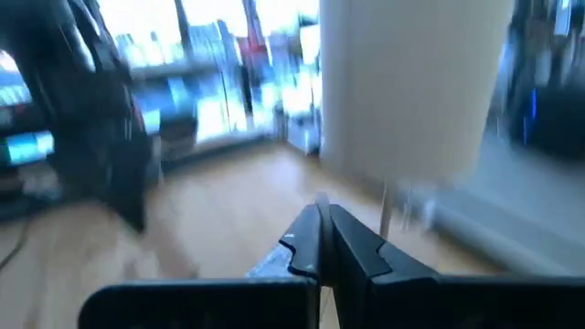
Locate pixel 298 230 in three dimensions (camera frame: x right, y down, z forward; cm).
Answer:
(0.0, 1.8, 8.2)

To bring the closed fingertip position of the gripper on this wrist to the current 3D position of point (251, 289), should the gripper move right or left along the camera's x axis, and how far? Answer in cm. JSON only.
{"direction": "left", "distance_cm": 1.6}

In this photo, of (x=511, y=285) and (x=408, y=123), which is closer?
(x=511, y=285)

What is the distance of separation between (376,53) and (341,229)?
0.173m

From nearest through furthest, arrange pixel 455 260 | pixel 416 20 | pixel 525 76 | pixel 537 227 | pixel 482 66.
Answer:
pixel 416 20 → pixel 482 66 → pixel 455 260 → pixel 537 227 → pixel 525 76

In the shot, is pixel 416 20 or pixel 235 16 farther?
pixel 235 16

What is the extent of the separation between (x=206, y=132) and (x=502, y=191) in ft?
6.735

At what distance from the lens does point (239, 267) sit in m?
0.402

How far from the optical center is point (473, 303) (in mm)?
35

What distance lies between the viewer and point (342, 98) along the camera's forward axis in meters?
0.246

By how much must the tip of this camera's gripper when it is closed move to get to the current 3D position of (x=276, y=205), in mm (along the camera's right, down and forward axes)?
(-48, 51, 414)

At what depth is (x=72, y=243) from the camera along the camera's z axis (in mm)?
455

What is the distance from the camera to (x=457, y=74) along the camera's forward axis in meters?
0.219

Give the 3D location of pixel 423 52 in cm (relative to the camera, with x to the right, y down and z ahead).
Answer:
(8.9, -8.1, 21.0)

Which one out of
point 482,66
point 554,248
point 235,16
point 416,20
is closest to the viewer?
point 416,20

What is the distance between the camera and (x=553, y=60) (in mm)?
2126

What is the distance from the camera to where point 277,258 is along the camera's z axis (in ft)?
0.218

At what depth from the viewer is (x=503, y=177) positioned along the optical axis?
2.149 m

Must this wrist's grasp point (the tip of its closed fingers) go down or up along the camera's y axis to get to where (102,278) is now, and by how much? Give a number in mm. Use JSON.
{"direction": "down", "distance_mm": 133}

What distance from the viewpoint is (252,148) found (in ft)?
2.399

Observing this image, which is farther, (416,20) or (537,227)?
(537,227)

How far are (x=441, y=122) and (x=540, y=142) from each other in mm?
2831

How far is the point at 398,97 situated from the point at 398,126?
0.023 metres

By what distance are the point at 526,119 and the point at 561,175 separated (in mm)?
512

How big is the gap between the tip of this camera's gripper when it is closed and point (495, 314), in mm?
75

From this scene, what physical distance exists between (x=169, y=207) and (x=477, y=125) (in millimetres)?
484

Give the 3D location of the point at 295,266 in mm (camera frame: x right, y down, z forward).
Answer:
(0, 21, 62)
